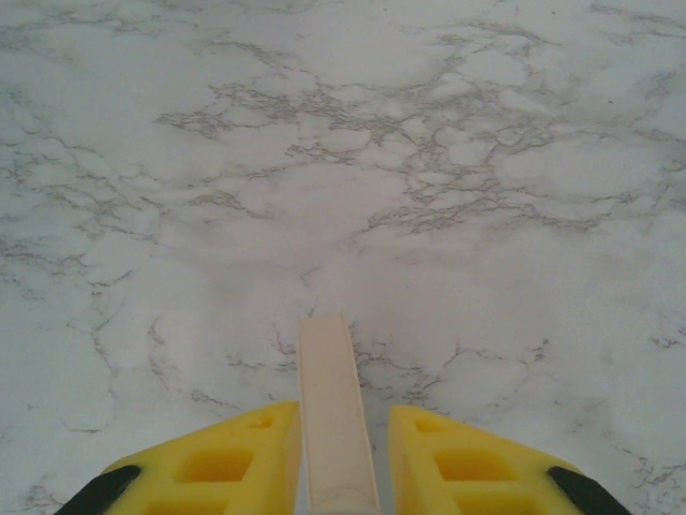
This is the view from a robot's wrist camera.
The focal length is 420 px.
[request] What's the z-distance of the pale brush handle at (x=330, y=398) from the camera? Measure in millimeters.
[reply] 160 millimeters
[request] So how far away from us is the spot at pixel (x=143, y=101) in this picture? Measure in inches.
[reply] 14.0 inches
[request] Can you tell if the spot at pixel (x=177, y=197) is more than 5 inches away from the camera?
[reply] yes
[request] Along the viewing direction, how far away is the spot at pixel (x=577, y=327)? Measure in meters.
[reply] 0.260 meters
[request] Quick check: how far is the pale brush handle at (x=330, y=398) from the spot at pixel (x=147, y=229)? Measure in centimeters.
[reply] 20.8 centimeters
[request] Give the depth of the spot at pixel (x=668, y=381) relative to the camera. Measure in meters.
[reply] 0.244 meters
